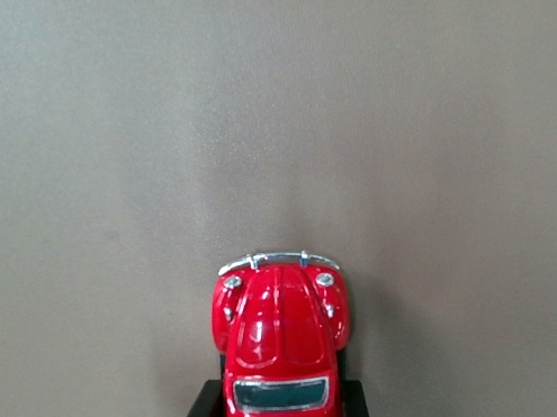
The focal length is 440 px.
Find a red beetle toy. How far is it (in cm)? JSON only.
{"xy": [279, 317], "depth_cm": 13.7}
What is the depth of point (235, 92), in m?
0.160
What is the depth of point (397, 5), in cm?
15.6
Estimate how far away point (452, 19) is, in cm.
15.6
